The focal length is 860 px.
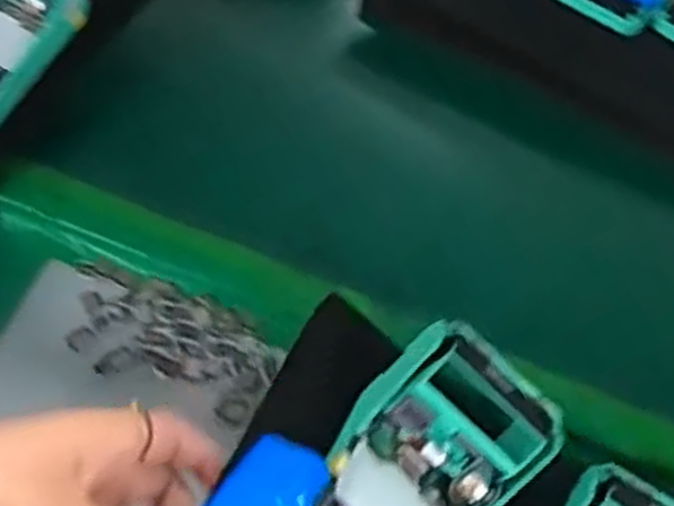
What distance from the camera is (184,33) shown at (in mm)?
672

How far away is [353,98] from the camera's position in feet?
2.37

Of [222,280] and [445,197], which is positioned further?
[445,197]

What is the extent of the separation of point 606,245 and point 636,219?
0.03 meters

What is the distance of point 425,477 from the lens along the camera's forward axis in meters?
0.42

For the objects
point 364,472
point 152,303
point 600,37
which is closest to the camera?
point 364,472

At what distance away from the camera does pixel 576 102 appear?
68.8cm

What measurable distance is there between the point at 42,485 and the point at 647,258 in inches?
20.47

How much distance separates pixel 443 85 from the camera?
2.324 ft

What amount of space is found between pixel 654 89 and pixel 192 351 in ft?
1.34

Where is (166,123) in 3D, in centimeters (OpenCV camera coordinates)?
(-14.1, -10.7, 69.8)

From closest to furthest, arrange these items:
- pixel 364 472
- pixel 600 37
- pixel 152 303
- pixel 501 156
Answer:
1. pixel 364 472
2. pixel 152 303
3. pixel 600 37
4. pixel 501 156

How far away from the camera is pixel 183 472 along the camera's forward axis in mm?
384

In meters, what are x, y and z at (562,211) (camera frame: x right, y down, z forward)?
(0.187, -0.035, 0.721)

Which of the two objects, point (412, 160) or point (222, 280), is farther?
point (412, 160)

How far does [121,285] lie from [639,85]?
0.42 m

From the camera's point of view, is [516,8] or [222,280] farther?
[516,8]

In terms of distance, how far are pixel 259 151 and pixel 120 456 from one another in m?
0.43

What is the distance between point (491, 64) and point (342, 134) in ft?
0.45

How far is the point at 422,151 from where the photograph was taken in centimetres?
73.7

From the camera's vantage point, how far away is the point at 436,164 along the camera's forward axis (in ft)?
2.43

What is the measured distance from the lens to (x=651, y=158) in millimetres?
678

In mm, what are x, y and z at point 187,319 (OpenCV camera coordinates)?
(-87, 38, 499)
